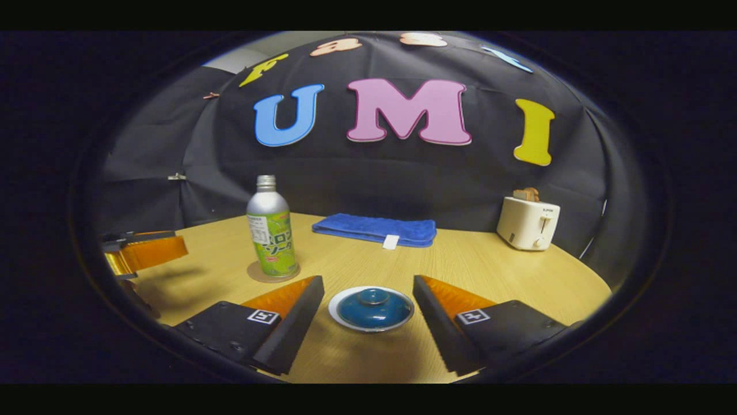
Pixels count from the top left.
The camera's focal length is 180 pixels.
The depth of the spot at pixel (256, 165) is 54 cm.
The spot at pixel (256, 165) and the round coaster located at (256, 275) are 53 cm apart.
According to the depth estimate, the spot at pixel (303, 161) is 56 cm from the camera.
